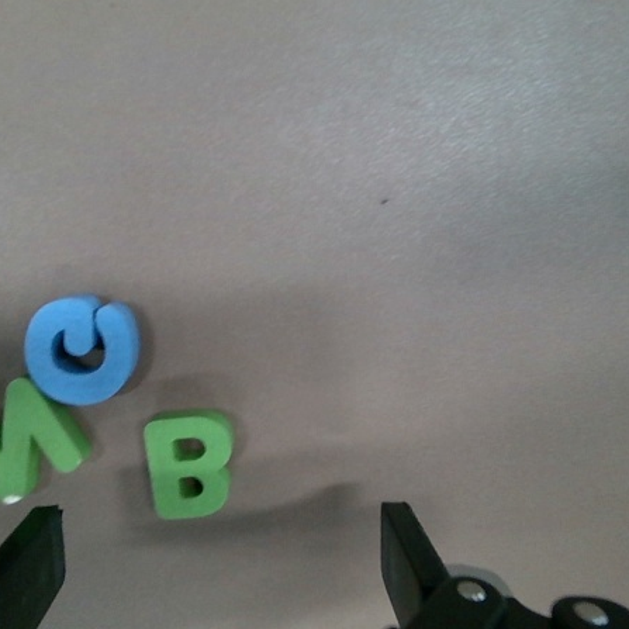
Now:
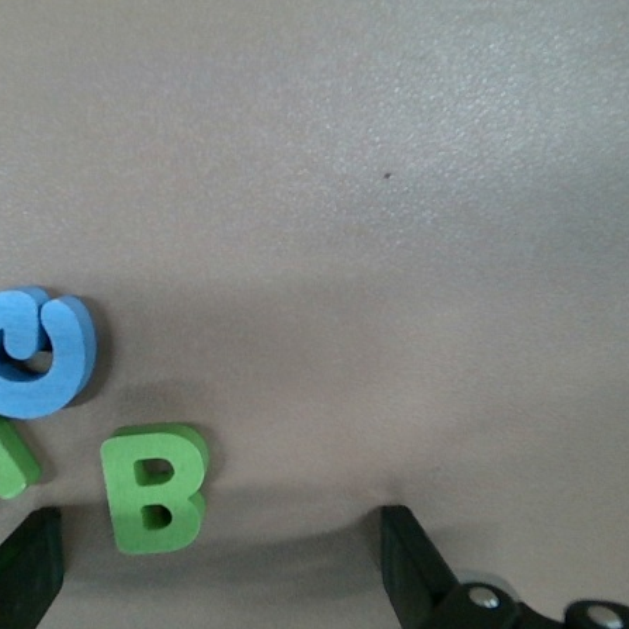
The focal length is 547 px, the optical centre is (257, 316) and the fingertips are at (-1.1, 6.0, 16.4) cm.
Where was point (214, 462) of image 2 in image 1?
[239, 441]
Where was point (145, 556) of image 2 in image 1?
[180, 520]
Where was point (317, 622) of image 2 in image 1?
[322, 576]
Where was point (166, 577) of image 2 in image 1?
[197, 537]
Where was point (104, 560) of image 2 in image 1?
[145, 524]
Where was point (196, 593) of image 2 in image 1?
[221, 550]
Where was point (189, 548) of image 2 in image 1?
[217, 512]
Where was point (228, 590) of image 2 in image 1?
[249, 549]
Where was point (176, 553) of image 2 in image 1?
[206, 517]
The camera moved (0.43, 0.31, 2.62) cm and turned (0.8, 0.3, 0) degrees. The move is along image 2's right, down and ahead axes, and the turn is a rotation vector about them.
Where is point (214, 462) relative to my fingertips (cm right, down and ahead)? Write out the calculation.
In image 1: (239, 441)
Lens distortion: small
With the camera's turn undone = (239, 441) rotated by (-0.8, -0.3, 0) degrees = (236, 449)
Shift in x = 236 − 214 = 22 px
Pixels from centre = 236 − 257 = -21 px
Depth = (focal length × move right − pixels from centre × move ahead) ÷ shift = (547 × 0.43 − (-21) × 2.62) ÷ 22 = (235.21 − (-55.02)) ÷ 22 = 290.23 ÷ 22 = 13.2 cm
Right of the camera = (x − centre x) × depth ÷ focal length = (214 − 257) × 13.2 ÷ 547 = -1.0 cm
Down from the camera = (y − centre y) × depth ÷ focal length = (462 − 316) × 13.2 ÷ 547 = 3.5 cm
Offset = (right, down, depth) − fingertips = (-1.0, 3.5, 13.2) − (-1.1, 6.0, 16.4) = (0.1, -2.5, -3.2) cm
Between the fingers? no
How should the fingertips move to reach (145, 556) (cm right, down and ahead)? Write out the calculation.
In image 1: (180, 520)
Lens distortion: small
With the camera's turn undone = (180, 520) rotated by (-0.8, -0.3, 0) degrees = (177, 529)
Shift in x = 177 − 145 = 32 px
Pixels from centre = 177 − 257 = -80 px
Depth = (focal length × move right − pixels from centre × move ahead) ÷ shift = (547 × 0.43 − (-80) × 2.62) ÷ 32 = (235.21 − (-209.6)) ÷ 32 = 444.81 ÷ 32 = 13.9 cm
Right of the camera = (x − centre x) × depth ÷ focal length = (145 − 257) × 13.9 ÷ 547 = -2.8 cm
Down from the camera = (y − centre y) × depth ÷ focal length = (556 − 316) × 13.9 ÷ 547 = 6.1 cm
Offset = (right, down, depth) − fingertips = (-2.8, 6.1, 13.9) − (-1.1, 6.0, 16.4) = (-1.7, 0.1, -2.5) cm
Between the fingers? yes
